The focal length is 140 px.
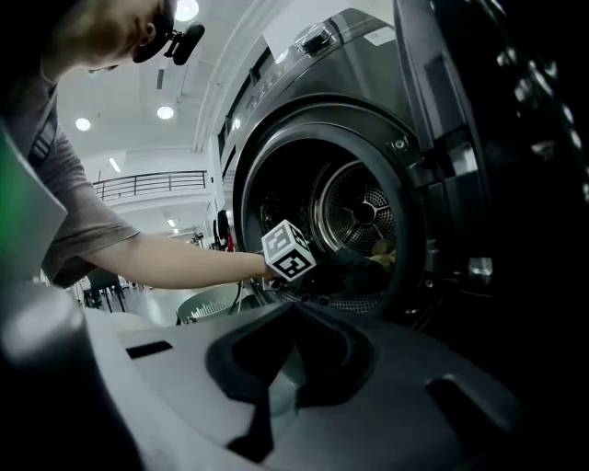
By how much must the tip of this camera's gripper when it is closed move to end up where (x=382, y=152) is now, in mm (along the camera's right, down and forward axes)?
(98, -138, 12)

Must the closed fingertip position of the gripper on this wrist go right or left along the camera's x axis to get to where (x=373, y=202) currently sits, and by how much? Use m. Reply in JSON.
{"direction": "right", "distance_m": 0.340}

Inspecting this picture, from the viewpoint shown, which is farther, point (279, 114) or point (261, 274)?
point (261, 274)

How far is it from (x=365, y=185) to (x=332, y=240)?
1.028 feet

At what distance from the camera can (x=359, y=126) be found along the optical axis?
4.97 inches

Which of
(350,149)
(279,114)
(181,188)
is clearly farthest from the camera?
(181,188)

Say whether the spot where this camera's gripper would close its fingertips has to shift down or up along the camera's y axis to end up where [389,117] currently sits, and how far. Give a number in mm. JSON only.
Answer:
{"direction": "up", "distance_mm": 169}

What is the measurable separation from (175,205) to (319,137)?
5.38 meters

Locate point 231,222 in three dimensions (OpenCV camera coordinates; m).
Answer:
(-0.204, -0.038, 0.429)

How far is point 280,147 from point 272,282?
0.28 meters

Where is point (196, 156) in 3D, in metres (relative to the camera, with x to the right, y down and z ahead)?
(-3.770, -2.967, 4.326)

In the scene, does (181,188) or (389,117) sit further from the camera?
(181,188)

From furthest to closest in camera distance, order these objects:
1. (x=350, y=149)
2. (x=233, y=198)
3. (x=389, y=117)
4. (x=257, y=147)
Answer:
(x=233, y=198)
(x=257, y=147)
(x=350, y=149)
(x=389, y=117)

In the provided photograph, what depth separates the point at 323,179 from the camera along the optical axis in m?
0.66

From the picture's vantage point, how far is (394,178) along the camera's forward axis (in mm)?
116

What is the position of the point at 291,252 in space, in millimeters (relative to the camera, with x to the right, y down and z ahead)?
(-5, 30, 223)

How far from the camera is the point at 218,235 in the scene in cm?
295.2

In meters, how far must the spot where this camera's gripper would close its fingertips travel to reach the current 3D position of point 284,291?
0.25

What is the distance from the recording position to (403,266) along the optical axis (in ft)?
0.42

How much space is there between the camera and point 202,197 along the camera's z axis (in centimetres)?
425.5

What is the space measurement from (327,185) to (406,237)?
59.6cm

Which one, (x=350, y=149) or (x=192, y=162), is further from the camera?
(x=192, y=162)

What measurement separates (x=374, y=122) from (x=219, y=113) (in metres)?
4.99

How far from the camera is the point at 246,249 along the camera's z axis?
406mm

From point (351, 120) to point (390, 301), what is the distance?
223 millimetres

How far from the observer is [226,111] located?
10.015 feet

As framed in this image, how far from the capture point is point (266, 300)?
1.219ft
